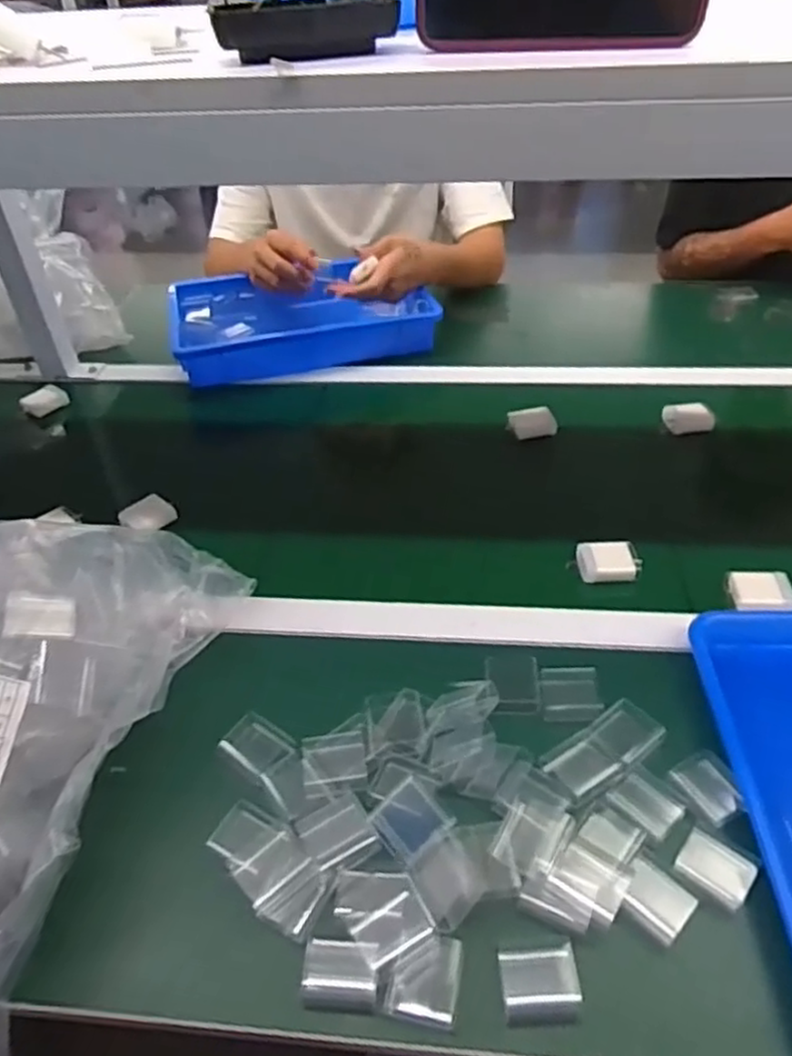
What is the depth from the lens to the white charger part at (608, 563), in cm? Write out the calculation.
Opposite edges: (575, 563), (640, 561)
Actual span across the line of sight ≈ 6.2 cm
Apparent span = sqrt((640 - 575)^2 + (563 - 561)^2) = 65 px
Focal length ≈ 720 px
Distance from the camera = focal length * actual span / apparent span = 720 * 6.2 / 65 = 68.7 cm
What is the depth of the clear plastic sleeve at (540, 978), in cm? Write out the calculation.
Opposite edges: (501, 992), (579, 980)
Actual span across the line of sight ≈ 4.8 cm
Apparent span = sqrt((579 - 501)^2 + (992 - 980)^2) = 79 px
Distance from the camera = focal length * actual span / apparent span = 720 * 4.8 / 79 = 43.7 cm
